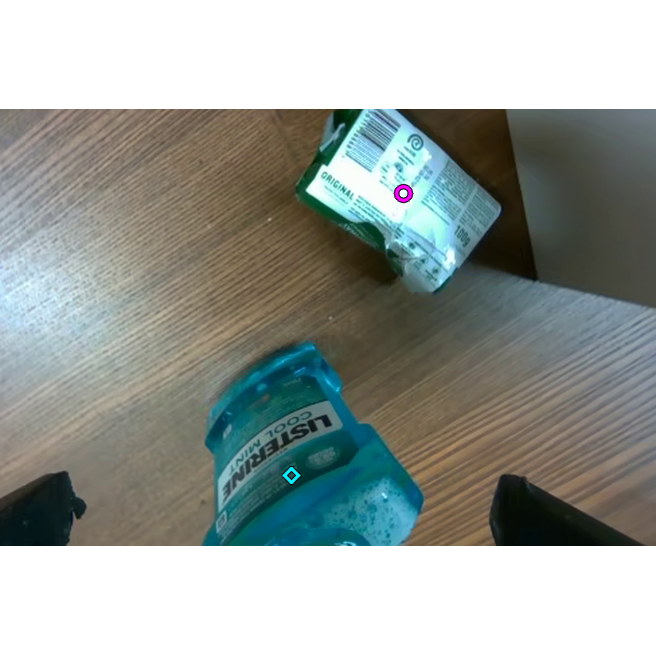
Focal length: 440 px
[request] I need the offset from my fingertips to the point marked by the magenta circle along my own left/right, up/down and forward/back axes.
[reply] It needs 5.5 cm right, 4.5 cm up and 13.8 cm forward.
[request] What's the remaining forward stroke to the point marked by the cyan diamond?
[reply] 3.5 cm or so.
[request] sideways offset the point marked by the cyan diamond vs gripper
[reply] 0.3 cm right to line up with the point marked by the cyan diamond.
